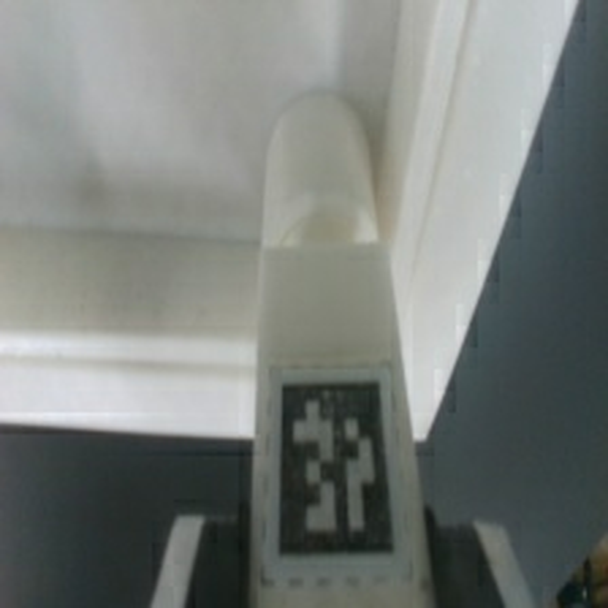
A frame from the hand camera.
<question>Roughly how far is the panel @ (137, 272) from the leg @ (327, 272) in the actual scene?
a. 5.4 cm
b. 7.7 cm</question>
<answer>b</answer>
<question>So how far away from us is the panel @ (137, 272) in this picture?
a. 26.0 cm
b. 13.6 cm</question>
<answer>b</answer>
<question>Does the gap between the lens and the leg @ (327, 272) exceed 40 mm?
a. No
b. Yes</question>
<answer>b</answer>
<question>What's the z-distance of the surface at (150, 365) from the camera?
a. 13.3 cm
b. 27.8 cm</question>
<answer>a</answer>
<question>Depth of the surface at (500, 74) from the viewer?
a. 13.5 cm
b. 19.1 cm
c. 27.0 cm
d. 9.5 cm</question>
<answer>d</answer>
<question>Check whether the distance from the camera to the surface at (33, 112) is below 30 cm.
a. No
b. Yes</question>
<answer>b</answer>
